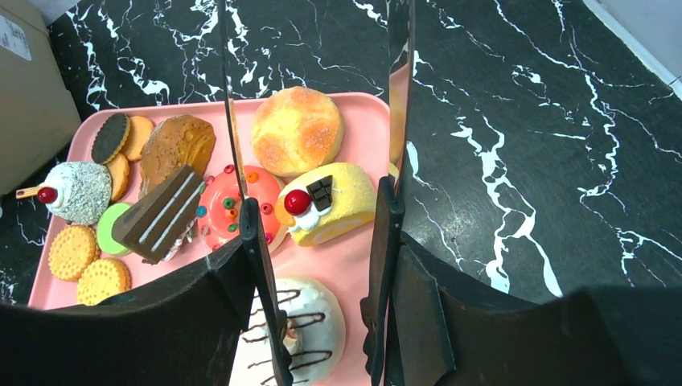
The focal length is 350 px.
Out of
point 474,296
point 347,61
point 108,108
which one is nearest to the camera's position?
point 474,296

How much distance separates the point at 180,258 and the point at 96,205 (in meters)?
0.092

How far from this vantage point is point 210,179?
0.245 meters

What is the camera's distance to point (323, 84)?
0.894 ft

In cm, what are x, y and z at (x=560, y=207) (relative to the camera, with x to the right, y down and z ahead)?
(13.0, 0.6, 20.5)

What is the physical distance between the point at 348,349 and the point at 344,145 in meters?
0.136

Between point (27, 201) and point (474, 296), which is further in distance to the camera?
point (27, 201)

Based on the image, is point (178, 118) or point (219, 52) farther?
point (219, 52)

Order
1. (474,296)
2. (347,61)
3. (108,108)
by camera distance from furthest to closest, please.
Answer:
(108,108)
(347,61)
(474,296)

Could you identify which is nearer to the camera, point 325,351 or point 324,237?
point 325,351

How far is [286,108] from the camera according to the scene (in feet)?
0.756

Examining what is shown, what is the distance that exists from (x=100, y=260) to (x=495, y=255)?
300 mm

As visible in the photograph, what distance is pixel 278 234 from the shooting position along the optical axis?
0.761 ft

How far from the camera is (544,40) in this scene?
0.230m

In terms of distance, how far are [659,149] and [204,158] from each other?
0.993 ft

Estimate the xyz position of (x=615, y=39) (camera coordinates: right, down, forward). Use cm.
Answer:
(17.2, -9.8, 21.6)

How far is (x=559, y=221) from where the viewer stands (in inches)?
8.02

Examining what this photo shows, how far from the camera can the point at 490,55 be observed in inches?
9.38

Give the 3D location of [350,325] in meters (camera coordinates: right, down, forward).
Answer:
(0.006, 0.082, 0.222)

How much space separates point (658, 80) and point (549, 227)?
0.355 feet

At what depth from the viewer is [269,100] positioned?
243mm

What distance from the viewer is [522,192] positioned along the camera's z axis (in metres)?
0.213

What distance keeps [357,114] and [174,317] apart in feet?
0.675
